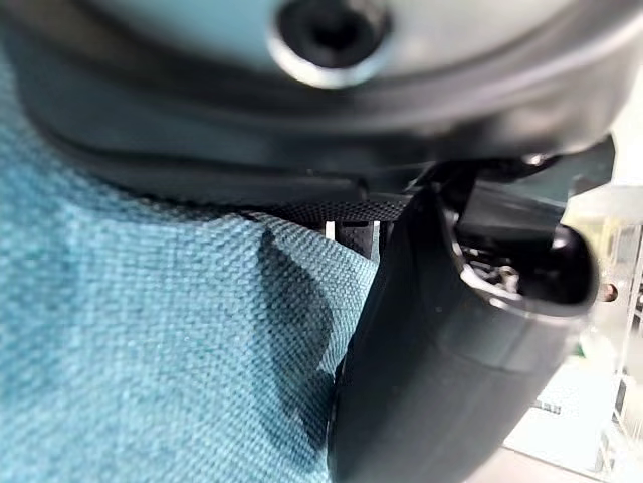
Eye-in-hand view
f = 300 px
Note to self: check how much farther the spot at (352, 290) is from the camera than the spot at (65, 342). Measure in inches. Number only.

1.6

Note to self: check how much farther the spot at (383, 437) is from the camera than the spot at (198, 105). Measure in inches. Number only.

1.0

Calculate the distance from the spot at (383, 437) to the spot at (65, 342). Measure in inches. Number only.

2.6

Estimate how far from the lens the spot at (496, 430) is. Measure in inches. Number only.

2.5

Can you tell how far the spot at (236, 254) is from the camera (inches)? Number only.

2.8

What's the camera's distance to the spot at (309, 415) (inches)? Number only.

3.1

